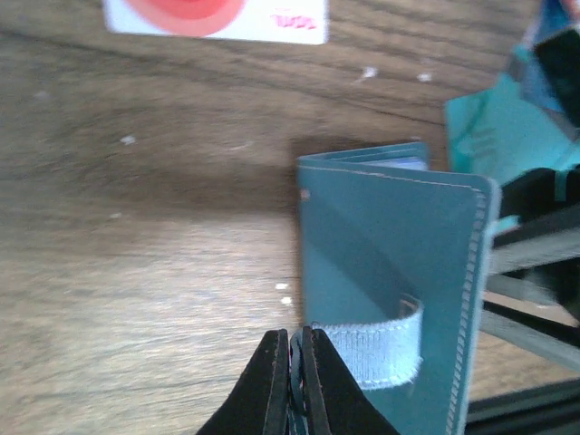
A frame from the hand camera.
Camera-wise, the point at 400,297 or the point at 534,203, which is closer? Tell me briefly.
The point at 400,297, it seems.
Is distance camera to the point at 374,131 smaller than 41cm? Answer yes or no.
Yes
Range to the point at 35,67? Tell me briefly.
Close to 12.0cm.
